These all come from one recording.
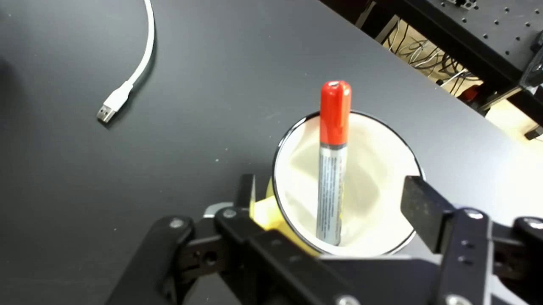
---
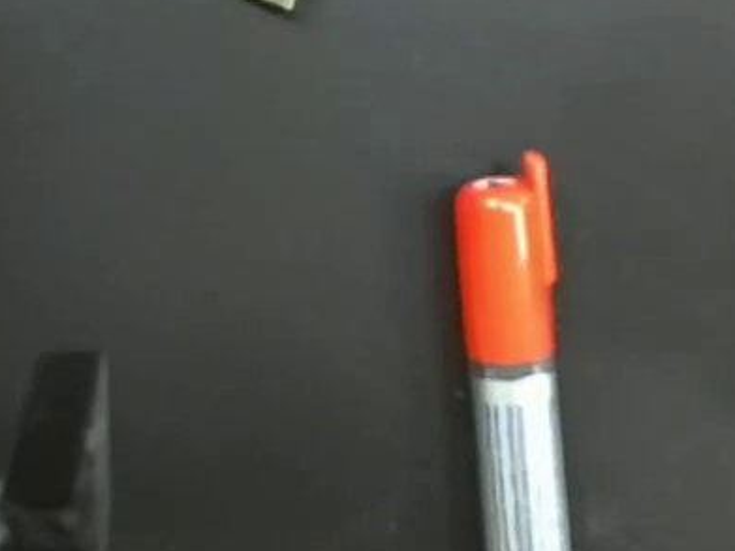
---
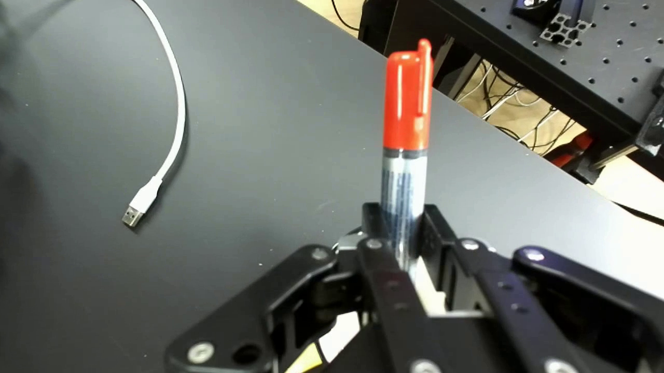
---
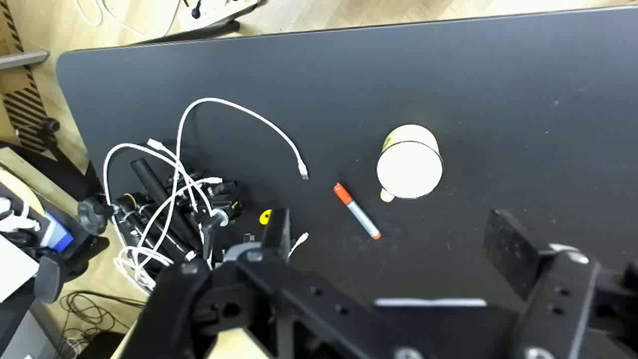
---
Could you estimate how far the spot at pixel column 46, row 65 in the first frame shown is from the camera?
Looks like 279 millimetres.
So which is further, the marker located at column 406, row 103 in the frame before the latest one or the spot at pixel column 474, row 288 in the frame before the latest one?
The marker located at column 406, row 103 in the frame before the latest one is further away.
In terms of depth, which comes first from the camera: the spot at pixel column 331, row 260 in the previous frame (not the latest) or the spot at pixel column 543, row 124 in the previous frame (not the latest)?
Closer: the spot at pixel column 331, row 260 in the previous frame (not the latest)
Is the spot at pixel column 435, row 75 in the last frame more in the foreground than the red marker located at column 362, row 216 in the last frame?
yep
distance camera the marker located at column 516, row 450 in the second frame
It's roughly 291 millimetres from the lens.
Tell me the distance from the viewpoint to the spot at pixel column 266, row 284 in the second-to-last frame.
The depth is 106 millimetres.
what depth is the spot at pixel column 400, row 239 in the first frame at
The spot at pixel column 400, row 239 in the first frame sits about 174 millimetres away.
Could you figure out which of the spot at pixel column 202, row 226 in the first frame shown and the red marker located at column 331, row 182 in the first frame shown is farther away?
The red marker located at column 331, row 182 in the first frame shown is the farther one.
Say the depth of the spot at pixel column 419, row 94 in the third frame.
Its depth is about 143 millimetres.
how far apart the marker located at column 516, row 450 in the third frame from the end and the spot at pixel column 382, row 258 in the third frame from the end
Looks like 49 millimetres.
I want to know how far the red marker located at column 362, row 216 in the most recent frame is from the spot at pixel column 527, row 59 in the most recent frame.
Just about 358 millimetres.
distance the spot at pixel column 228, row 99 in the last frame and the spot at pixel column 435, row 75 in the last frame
Just about 347 millimetres.
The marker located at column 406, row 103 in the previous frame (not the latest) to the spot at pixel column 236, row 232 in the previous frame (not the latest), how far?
Close to 189 millimetres.
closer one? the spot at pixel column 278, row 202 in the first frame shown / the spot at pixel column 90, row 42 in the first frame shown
That's the spot at pixel column 278, row 202 in the first frame shown.
